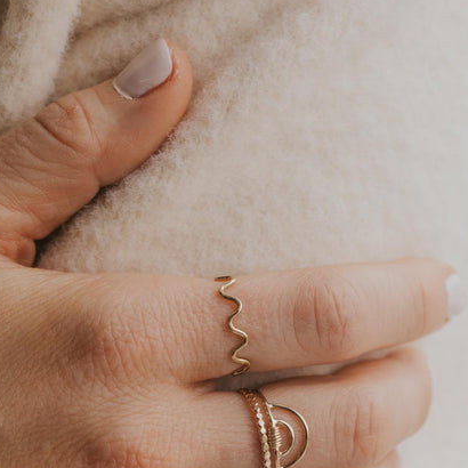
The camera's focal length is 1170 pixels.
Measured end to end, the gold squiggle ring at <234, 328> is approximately 1.8 cm.
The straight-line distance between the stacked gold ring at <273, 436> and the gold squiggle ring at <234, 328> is 2.1 cm.
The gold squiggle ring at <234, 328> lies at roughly 21.2 cm from the camera.
